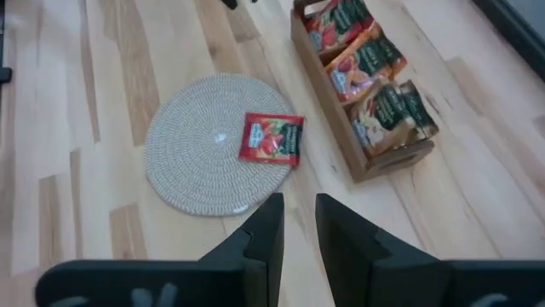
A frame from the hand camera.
Relative to the gripper, the wooden tray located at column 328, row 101 is on the right.
The forward offset of the wooden tray from the gripper's fingertips along the tool axis is 24 cm.
